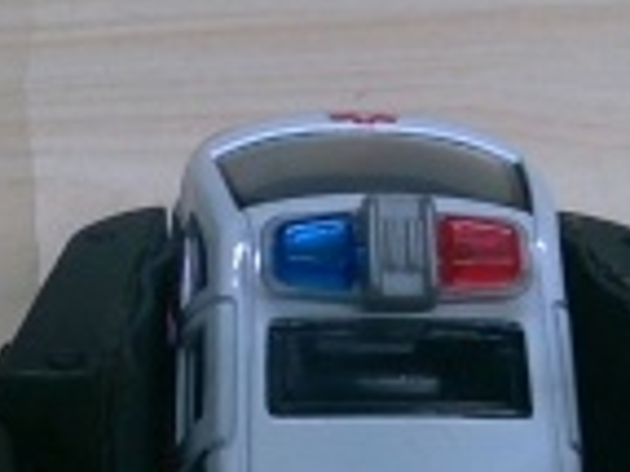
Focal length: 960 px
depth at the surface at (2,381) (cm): 7.2
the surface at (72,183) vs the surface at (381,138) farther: surface at (72,183)
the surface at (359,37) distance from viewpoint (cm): 16.9
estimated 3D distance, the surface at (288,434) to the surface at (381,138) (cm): 3.3
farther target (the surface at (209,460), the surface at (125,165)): surface at (125,165)
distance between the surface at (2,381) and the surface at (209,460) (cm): 1.9
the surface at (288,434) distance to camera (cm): 8.1
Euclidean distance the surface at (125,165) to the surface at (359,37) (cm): 4.8
